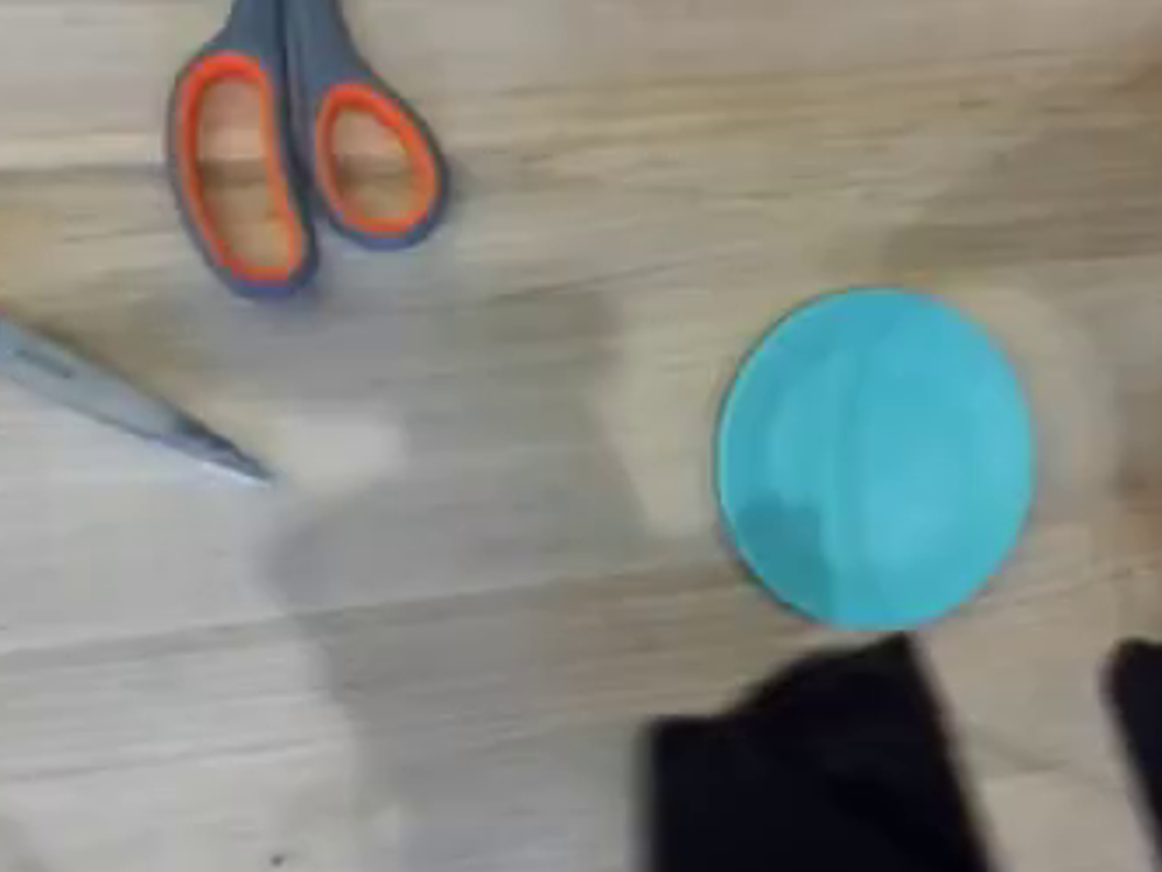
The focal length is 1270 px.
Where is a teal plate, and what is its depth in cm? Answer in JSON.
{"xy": [880, 407], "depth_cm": 43.4}
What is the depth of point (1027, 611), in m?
0.461
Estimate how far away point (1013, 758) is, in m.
0.465
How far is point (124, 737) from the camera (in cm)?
38.6
